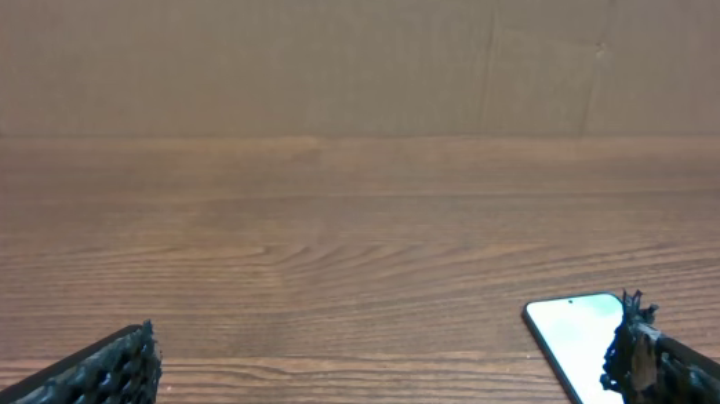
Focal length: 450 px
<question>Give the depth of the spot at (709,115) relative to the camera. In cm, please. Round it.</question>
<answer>60</answer>
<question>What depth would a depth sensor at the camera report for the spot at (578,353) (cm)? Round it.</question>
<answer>29</answer>
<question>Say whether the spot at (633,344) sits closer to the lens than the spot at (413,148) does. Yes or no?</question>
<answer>Yes.</answer>
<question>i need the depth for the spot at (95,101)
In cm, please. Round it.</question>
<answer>61</answer>
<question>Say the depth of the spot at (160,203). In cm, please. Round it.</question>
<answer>47</answer>
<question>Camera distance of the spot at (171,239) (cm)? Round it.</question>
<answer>42</answer>
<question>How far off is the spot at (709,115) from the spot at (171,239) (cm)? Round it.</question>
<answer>71</answer>
